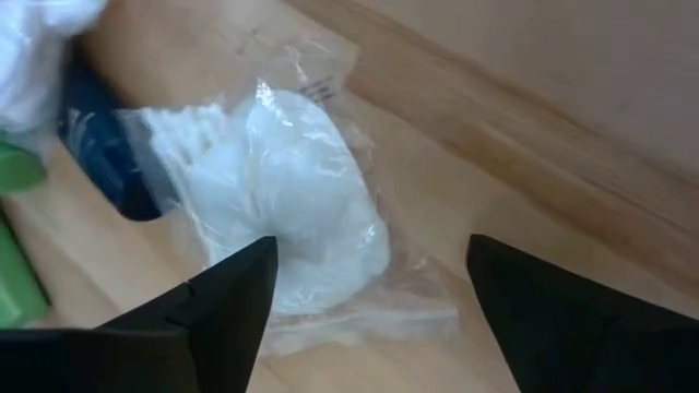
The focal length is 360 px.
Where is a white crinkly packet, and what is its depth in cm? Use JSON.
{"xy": [295, 207], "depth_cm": 12.3}
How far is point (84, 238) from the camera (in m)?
0.188
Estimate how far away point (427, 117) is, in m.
0.105
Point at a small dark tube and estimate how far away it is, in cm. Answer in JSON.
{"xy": [104, 153], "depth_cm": 13.9}
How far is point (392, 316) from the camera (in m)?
0.124
